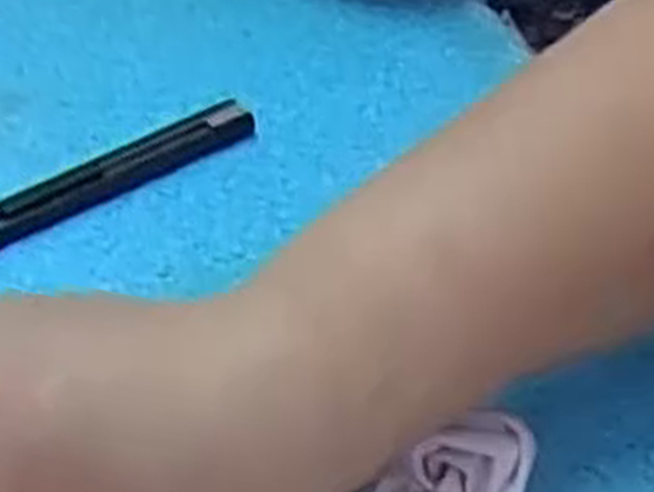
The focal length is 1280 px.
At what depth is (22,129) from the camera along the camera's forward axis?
46.3 cm

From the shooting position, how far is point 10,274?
39.7 cm

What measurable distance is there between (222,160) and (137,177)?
0.030 metres

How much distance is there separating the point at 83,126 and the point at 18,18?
0.086 meters

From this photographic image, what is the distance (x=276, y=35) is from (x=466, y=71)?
7.7 cm

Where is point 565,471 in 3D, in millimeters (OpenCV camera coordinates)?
(61, 58, 325)

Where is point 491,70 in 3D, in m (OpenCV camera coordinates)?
(0.061, -0.065, 0.483)

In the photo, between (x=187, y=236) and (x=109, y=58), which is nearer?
(x=187, y=236)

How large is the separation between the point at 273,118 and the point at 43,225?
3.68 inches

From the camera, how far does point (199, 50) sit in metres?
0.498

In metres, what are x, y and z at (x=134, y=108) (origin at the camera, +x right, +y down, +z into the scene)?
(-0.071, -0.050, 0.475)

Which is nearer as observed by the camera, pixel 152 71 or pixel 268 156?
pixel 268 156

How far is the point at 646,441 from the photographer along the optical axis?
1.095 ft

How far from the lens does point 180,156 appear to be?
0.440 m

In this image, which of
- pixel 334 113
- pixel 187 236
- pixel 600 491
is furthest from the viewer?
pixel 334 113

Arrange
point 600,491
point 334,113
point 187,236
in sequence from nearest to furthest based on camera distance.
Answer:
point 600,491, point 187,236, point 334,113

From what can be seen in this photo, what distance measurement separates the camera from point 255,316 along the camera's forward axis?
0.278m

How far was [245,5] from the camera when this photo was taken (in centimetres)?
52.2

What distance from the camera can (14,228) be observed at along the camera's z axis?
409 mm

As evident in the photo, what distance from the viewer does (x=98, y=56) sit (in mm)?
504

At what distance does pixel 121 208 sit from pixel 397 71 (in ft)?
0.402

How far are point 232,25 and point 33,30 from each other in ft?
0.261
